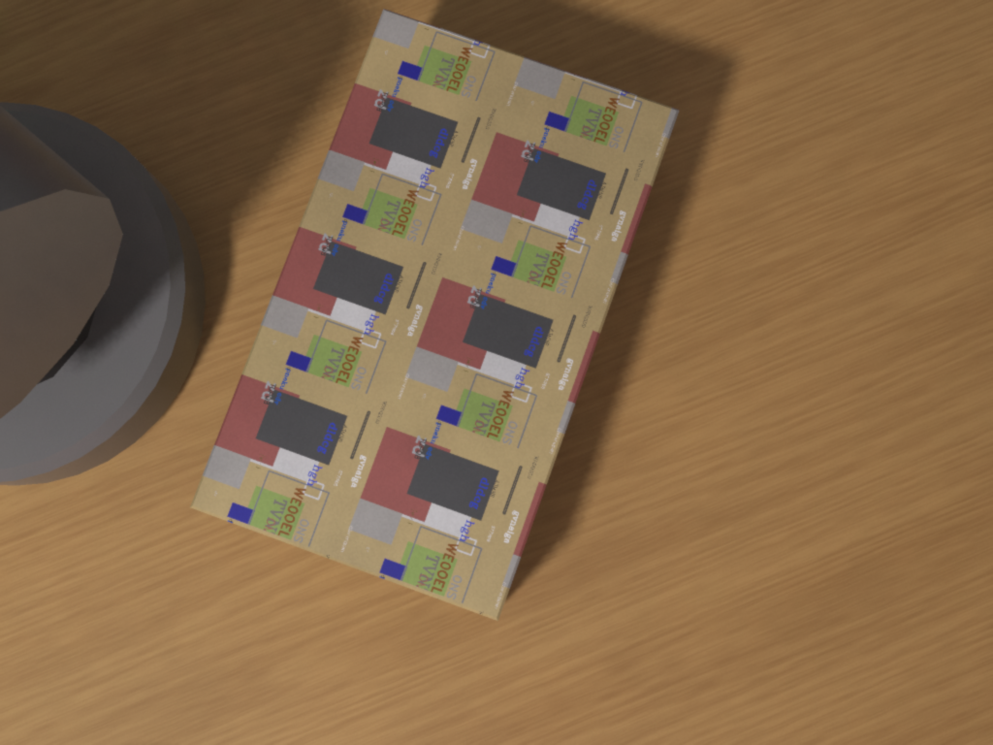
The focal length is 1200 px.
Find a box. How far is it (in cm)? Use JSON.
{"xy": [437, 313], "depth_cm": 37.8}
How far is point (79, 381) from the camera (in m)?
0.40
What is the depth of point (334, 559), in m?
0.37
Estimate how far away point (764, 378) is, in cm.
43.1
